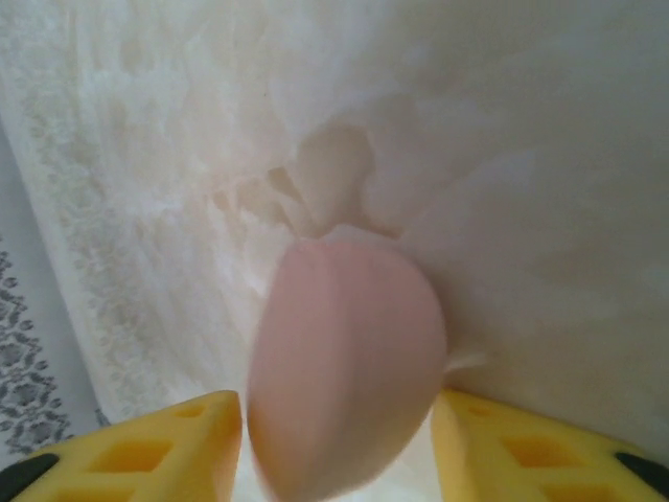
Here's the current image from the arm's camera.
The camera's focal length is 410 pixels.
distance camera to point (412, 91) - 3 in
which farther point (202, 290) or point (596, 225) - point (202, 290)
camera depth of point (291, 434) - 3 in
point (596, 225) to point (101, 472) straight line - 3 in
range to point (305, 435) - 3 in
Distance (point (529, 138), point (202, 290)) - 6 in
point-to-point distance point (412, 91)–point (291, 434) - 3 in
